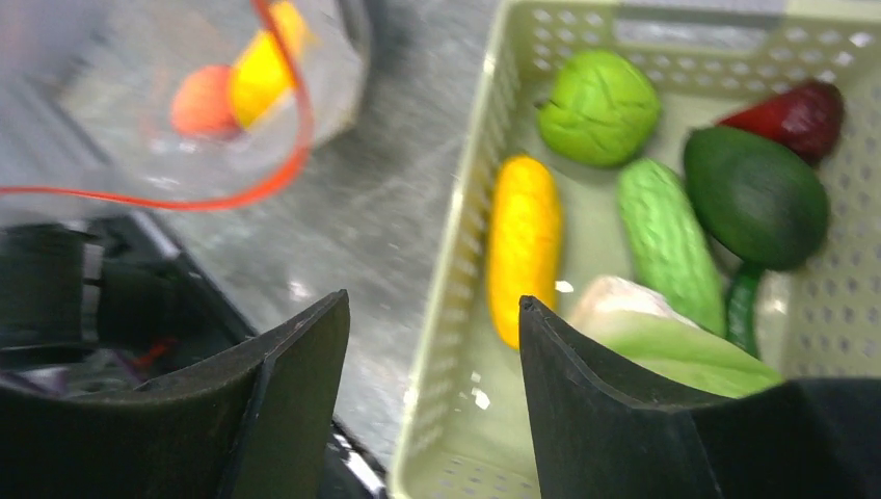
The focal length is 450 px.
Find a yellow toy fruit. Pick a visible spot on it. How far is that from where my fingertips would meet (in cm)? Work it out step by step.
Where the fingertips would meet: at (431, 304), depth ≈ 14.9 cm
Yellow toy fruit: at (527, 210), depth ≈ 26.7 cm
Ahead = object depth − fingertip depth = 26.7 − 14.9 = 11.8 cm
Right of the fingertips ≈ 5.2 cm
Down from the fingertips ≈ -4.1 cm
Straight-line distance = √(ahead² + right² + down²) = √(11.8² + 5.2² + (-4.1)²) = 13.5 cm
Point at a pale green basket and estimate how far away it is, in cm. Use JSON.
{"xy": [463, 456], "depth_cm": 28.6}
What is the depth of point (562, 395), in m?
0.09
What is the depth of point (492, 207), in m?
0.28
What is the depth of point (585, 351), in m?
0.10
